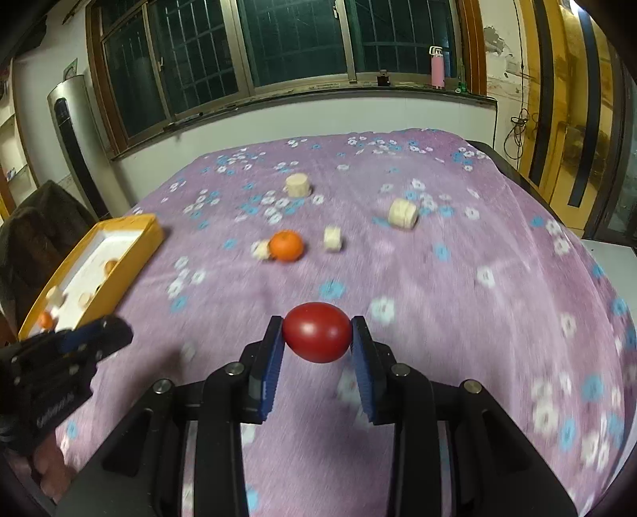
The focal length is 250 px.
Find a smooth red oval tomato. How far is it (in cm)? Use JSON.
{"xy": [317, 332], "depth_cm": 9.6}
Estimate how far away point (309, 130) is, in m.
1.166
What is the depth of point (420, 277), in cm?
21.3
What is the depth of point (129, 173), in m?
1.497
